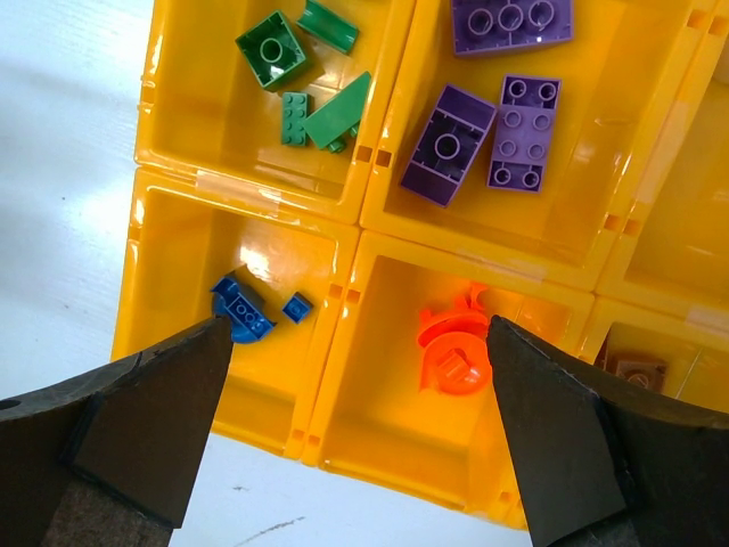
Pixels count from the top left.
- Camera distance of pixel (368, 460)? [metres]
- The camera is separated from pixel (368, 460) by 0.296m.
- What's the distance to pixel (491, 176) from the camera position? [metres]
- The distance from the camera to pixel (491, 176) is 0.263m.
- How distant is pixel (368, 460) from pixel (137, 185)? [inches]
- The distance separating pixel (137, 185) and pixel (368, 460) is roughly 8.6in.
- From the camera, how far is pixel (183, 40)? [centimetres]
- Pixel (183, 40) sits 22.0cm from the camera.
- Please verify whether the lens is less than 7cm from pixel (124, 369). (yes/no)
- no
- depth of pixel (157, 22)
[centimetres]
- Pixel (157, 22) has a depth from the camera of 20.8cm.
